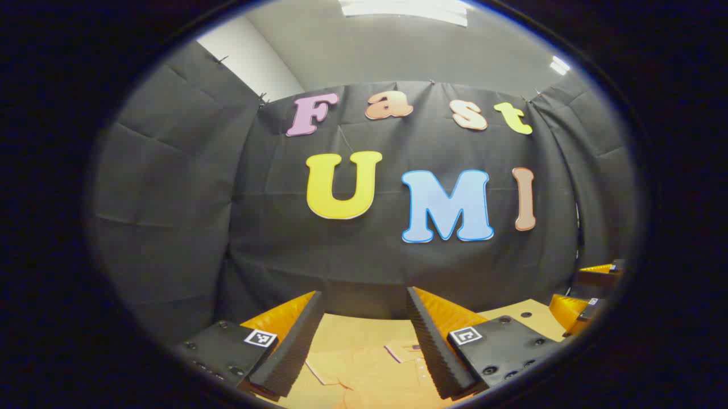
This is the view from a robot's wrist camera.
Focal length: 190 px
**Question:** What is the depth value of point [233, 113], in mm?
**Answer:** 796

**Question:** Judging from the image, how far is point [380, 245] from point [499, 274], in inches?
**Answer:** 21.9

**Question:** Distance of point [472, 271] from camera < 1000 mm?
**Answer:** Yes

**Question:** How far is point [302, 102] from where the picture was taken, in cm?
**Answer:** 89.1

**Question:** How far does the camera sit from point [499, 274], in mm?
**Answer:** 574

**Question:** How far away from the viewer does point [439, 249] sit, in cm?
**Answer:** 62.9

